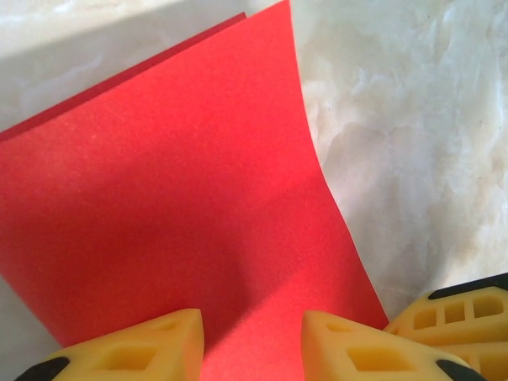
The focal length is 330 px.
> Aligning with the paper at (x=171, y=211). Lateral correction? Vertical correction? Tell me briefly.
2.2 cm left and 3.1 cm up, then it's aligned.
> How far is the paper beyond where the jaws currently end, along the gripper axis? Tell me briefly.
About 1.0 cm.
